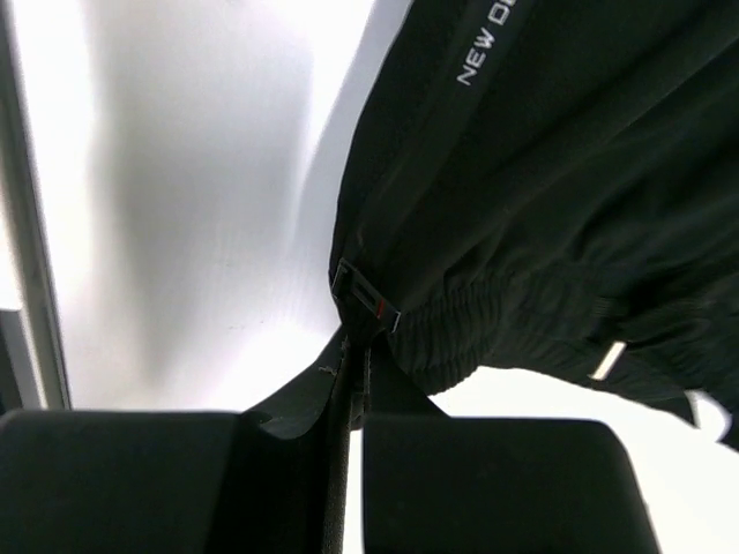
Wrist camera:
Q1. What distance separates pixel (204, 344) from the camera? Reply in plain English.
A1. The z-distance from the camera to pixel (204, 344) is 20.4 cm.

Q2. How far is the small tag located at (370, 302) away from pixel (348, 62)? Reply in plain English.
A2. Straight-line distance, the small tag located at (370, 302) to pixel (348, 62): 7.5 cm.

Q3. Between pixel (253, 252) and pixel (409, 302), what's the distance? Reply in plain English.
A3. The distance from pixel (253, 252) to pixel (409, 302) is 6.4 cm.

Q4. How far does pixel (348, 62) lie from the point of view of this shot? Reply in plain English.
A4. The camera is separated from pixel (348, 62) by 13.9 cm.

